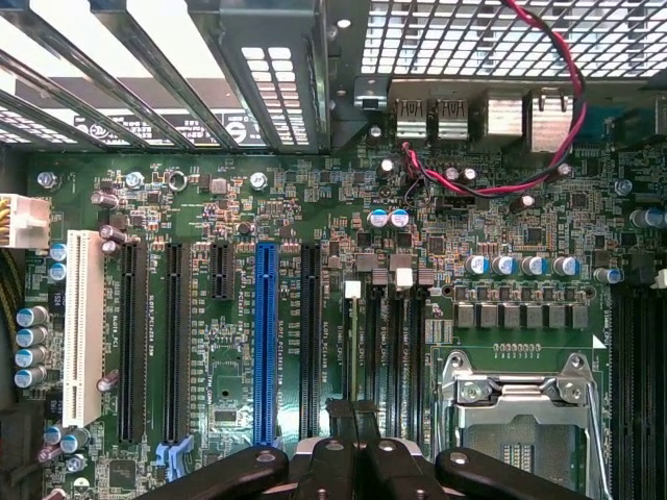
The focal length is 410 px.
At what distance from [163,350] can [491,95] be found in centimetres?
18.1

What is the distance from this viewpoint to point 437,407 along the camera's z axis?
0.615ft

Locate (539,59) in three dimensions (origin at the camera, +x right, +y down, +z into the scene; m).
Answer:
(0.072, -0.068, 0.142)

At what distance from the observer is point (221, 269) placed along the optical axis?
0.186 m

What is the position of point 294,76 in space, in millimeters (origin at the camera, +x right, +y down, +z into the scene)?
(-11, -49, 112)

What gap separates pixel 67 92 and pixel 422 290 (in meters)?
0.150

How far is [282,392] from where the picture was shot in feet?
0.624

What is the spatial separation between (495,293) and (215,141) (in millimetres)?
144

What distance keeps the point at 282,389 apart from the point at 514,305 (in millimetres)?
113

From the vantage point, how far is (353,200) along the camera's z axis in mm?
192

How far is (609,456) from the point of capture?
0.188 meters

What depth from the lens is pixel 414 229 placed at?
0.192m

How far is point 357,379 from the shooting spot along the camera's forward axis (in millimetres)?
189

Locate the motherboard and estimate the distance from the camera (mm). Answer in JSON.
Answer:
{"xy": [207, 207], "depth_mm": 193}

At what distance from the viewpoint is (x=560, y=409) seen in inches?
7.17
